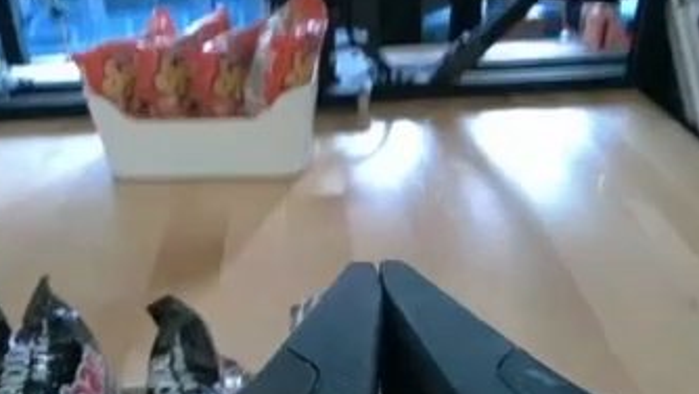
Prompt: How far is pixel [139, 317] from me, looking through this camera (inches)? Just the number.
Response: 17.0

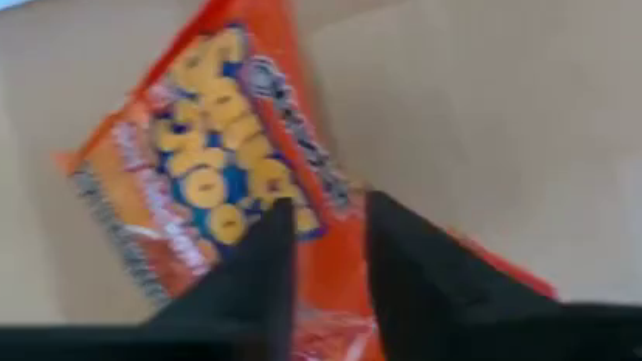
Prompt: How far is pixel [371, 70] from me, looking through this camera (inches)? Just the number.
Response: 7.7

